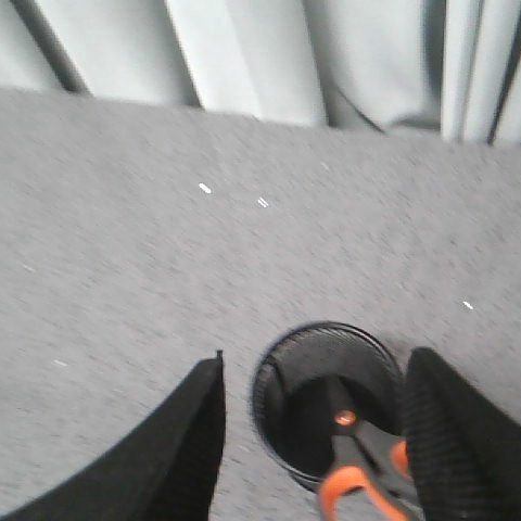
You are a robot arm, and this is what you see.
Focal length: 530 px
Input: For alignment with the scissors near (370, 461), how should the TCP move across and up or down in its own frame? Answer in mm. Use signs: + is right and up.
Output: (28, -122)
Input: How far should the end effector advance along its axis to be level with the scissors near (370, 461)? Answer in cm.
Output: 11.4
